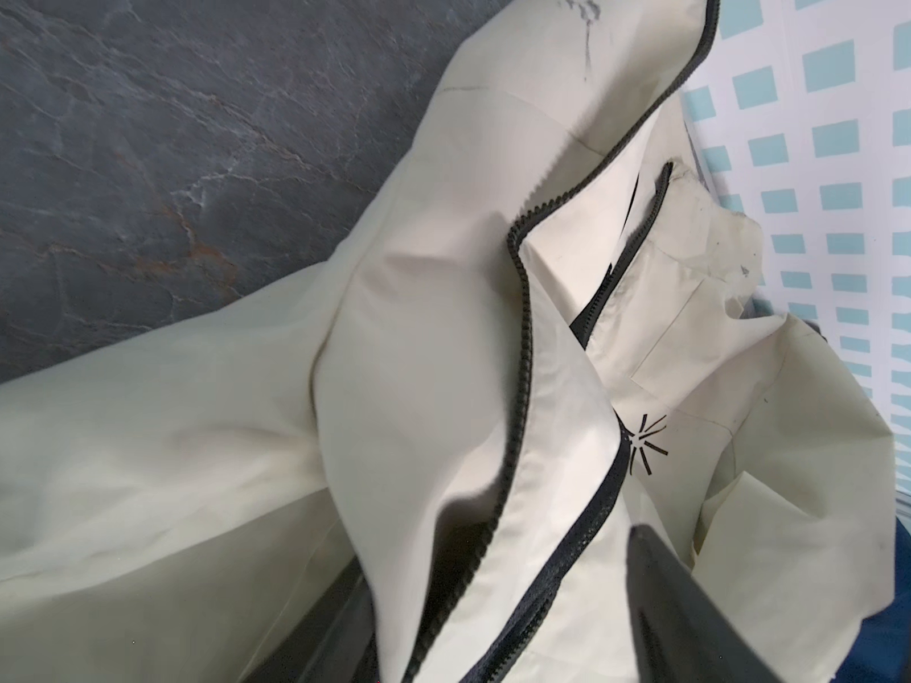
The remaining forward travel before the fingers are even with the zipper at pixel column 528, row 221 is 0.088 metres.
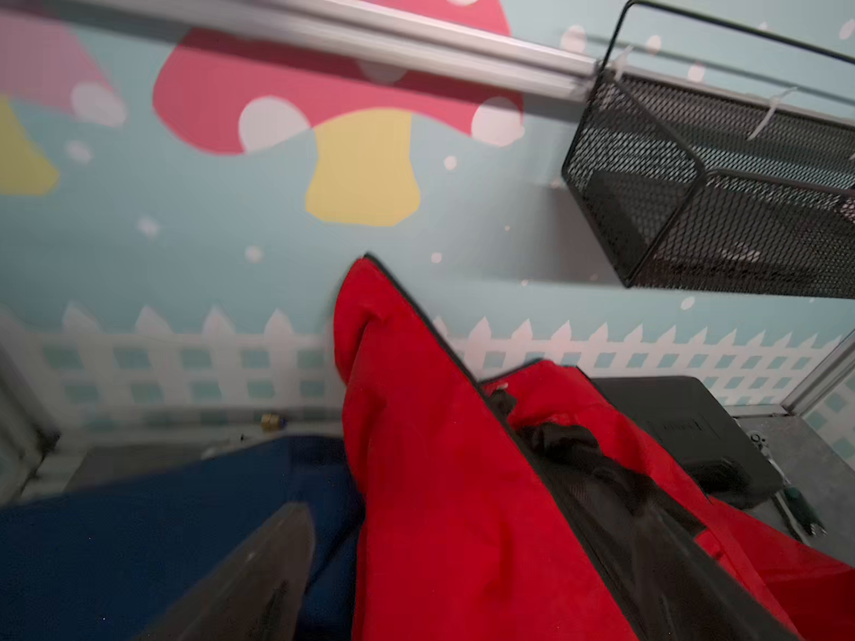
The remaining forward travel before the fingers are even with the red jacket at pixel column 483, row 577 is 0.098 metres.
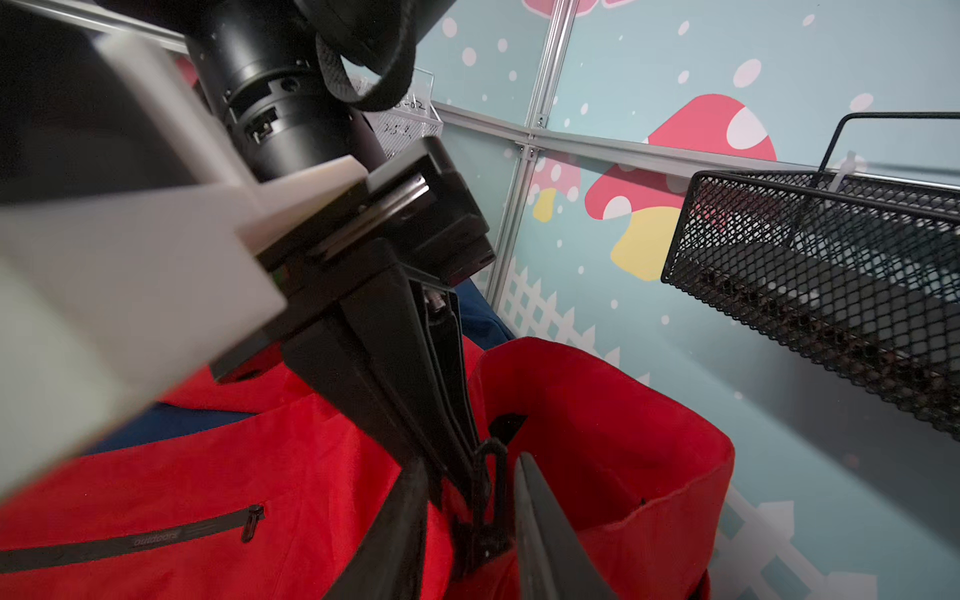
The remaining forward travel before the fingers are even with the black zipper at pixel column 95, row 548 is 0.089 metres.
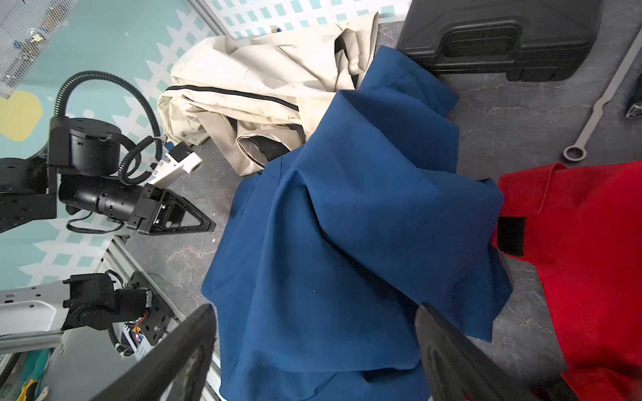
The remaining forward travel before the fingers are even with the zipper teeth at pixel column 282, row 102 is 0.401 metres.
